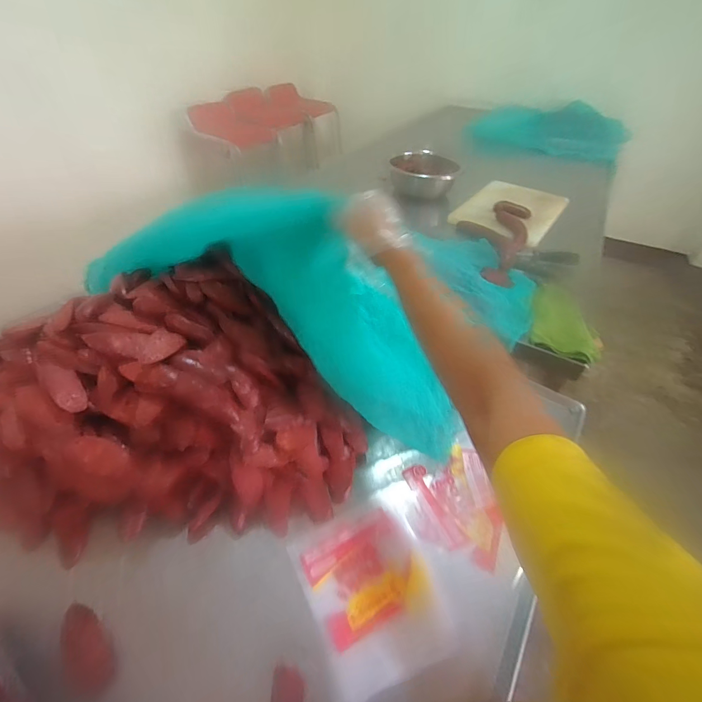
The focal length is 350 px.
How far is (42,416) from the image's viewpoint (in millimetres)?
468

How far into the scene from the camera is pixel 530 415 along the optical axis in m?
0.305

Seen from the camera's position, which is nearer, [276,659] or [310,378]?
[276,659]

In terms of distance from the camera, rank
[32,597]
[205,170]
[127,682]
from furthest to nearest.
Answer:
[205,170] > [32,597] > [127,682]

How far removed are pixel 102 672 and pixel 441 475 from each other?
18.69 inches

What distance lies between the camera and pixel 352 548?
497mm

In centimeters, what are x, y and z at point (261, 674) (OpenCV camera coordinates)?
(-9.9, 36.0, 40.8)

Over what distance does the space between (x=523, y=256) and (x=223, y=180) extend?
6.982ft

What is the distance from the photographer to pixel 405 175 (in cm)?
131.4

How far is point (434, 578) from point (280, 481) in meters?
0.243

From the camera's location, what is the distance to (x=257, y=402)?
52.6cm

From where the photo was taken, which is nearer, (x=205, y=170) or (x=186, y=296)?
(x=186, y=296)

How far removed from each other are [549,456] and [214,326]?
0.467 m

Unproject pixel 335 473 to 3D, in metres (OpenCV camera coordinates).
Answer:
(-0.024, 0.189, 0.557)

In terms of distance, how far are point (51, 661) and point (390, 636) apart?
14.85 inches

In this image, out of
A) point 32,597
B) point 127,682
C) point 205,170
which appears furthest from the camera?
point 205,170

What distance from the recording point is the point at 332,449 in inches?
22.12

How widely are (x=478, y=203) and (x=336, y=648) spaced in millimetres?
1369

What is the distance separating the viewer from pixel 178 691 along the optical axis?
40.2 centimetres

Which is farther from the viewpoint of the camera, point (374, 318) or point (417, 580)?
point (374, 318)

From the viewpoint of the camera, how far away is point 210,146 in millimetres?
2270

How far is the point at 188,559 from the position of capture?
1.627 ft

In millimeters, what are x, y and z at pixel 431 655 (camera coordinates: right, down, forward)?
(93, 349, 413)
